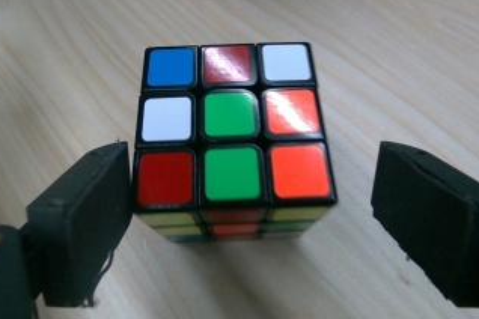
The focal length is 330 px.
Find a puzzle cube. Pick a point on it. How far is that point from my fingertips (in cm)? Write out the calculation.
Where the fingertips would meet: at (249, 157), depth ≈ 11.2 cm
Puzzle cube: at (234, 172), depth ≈ 9.0 cm
Forward = object depth - fingertip depth = 9.0 - 11.2 = -2.2 cm
Right of the fingertips ≈ -0.6 cm
Down from the fingertips ≈ 0.3 cm
Total distance = sqrt(forward^2 + right^2 + down^2) = sqrt((-2.2)^2 + (-0.6)^2 + 0.3^2) = 2.3 cm
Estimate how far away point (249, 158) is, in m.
0.092
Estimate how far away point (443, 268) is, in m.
0.068
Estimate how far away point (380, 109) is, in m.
0.163
